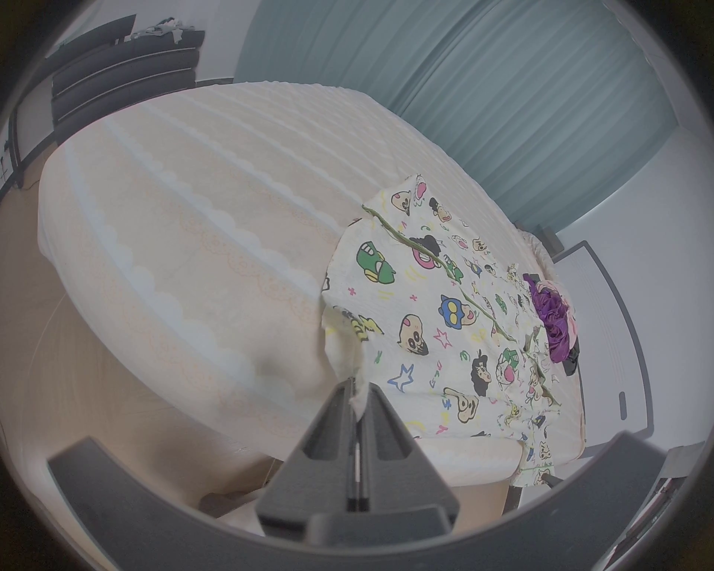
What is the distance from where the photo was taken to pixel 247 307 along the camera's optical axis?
118 millimetres

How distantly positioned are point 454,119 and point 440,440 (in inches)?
66.62

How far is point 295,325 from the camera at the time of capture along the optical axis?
129mm

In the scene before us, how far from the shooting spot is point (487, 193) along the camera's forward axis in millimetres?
1306

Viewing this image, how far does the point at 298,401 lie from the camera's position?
0.109 m

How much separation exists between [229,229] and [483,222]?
72.7cm

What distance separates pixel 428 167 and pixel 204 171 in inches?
24.33

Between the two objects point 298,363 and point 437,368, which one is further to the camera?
point 437,368

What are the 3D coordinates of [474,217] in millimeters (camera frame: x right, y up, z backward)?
(371, 213, -530)

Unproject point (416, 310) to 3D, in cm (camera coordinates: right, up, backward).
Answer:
(5.8, -2.4, -18.0)

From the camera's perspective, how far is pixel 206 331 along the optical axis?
0.100 meters

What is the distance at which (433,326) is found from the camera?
0.595 ft

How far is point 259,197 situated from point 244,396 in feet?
0.556

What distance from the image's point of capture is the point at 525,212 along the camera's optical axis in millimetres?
1279

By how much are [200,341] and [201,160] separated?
19.2 cm

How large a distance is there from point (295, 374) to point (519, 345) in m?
0.377

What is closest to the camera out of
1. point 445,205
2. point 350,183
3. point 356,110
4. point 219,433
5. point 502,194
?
point 219,433

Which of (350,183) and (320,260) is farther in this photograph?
(350,183)

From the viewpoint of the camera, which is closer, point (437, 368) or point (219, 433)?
point (219, 433)

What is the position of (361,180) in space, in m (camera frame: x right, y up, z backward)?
(0.008, 0.163, -0.277)

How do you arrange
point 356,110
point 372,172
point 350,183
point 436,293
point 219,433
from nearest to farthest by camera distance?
point 219,433, point 436,293, point 350,183, point 372,172, point 356,110

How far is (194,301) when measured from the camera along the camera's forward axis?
0.102 meters

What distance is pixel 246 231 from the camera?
143 millimetres
